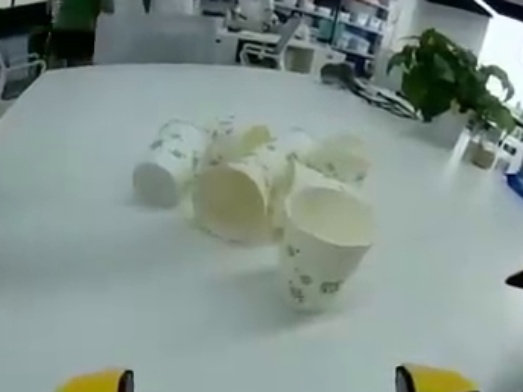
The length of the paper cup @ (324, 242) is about 96 mm.
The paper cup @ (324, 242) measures 56 mm across.
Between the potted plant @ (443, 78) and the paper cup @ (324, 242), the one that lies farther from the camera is the potted plant.
